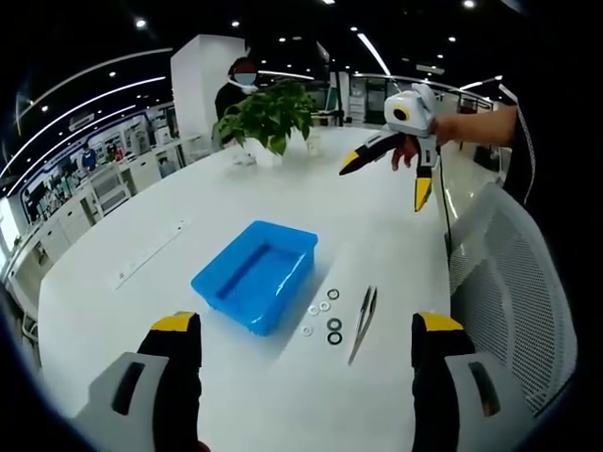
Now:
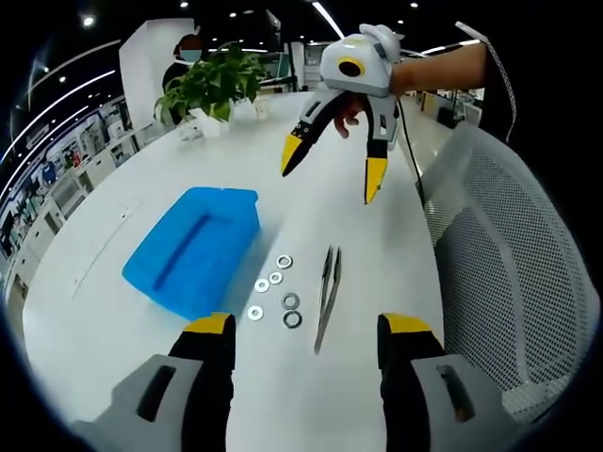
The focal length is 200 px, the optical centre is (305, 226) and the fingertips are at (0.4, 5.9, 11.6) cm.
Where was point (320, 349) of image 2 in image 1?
[353, 362]
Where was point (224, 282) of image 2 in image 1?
[283, 305]
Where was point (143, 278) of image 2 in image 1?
[209, 290]
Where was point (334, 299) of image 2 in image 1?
[368, 326]
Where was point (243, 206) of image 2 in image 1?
[303, 246]
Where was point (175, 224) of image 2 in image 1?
[241, 250]
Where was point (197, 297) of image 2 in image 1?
[260, 313]
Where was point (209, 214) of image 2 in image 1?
[269, 244]
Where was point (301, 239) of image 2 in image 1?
[347, 276]
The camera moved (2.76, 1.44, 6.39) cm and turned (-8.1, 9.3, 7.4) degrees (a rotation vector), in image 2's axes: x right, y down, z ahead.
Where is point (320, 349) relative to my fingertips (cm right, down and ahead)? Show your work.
Match in image 1: (353, 362)
Lens distortion: too large to triangulate
Depth by eye ≈ 15.2 cm
Right of the camera ≈ 1.3 cm
Down from the camera ≈ 10.9 cm
Offset = (right, down, depth) - fingertips = (1.3, 10.9, 15.2) - (0.4, 5.9, 11.6) = (0.9, 5.0, 3.6) cm
Between the fingers? no
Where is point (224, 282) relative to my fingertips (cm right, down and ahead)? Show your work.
Match in image 1: (283, 305)
Lens distortion: too large to triangulate
Depth by eye ≈ 19.2 cm
Right of the camera ≈ -8.5 cm
Down from the camera ≈ 5.9 cm
Offset = (right, down, depth) - fingertips = (-8.5, 5.9, 19.2) - (0.4, 5.9, 11.6) = (-8.9, 0.0, 7.6) cm
Between the fingers? no
